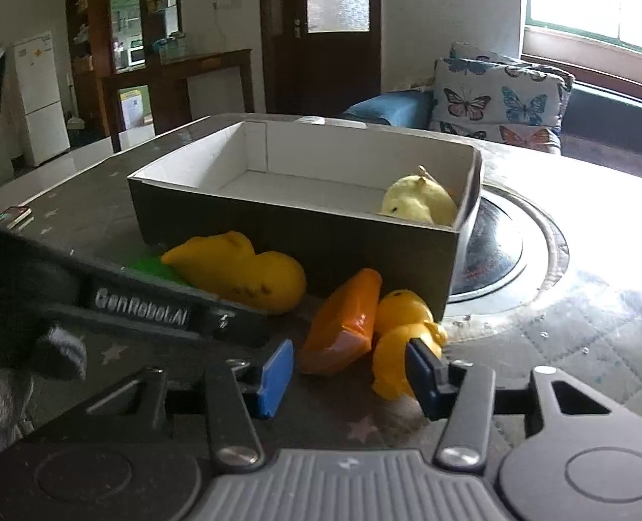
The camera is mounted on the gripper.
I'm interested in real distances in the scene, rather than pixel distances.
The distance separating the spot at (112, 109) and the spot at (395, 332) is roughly 9.8 feet.
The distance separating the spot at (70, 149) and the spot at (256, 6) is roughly 9.4 feet.
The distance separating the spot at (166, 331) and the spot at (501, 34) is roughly 6.8 feet.
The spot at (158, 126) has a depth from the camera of 10.3 feet.
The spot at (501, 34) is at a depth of 5.0 feet.
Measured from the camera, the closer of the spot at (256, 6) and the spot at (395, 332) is the spot at (395, 332).
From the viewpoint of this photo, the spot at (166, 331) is 0.4 feet away.
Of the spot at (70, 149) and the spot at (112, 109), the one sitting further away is the spot at (70, 149).
